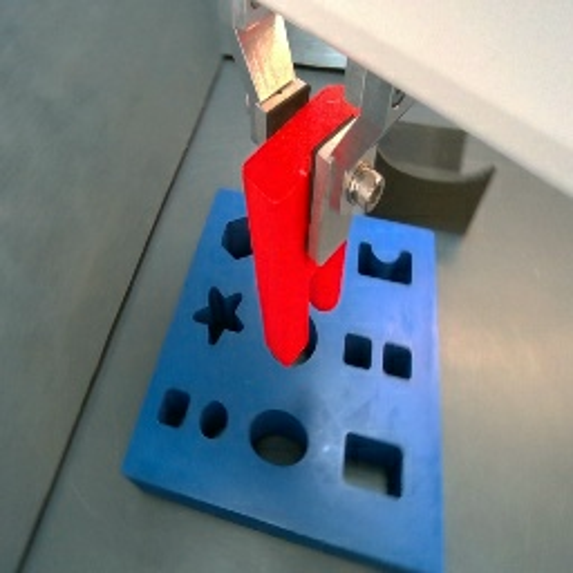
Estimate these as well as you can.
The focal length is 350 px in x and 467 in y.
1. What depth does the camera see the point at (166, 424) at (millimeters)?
287 mm
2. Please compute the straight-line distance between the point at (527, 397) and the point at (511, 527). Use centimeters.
9.3 cm
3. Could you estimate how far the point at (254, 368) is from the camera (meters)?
0.288 m
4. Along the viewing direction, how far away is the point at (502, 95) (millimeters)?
62 mm
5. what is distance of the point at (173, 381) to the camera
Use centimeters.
28.4 cm
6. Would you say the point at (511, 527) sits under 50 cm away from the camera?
yes
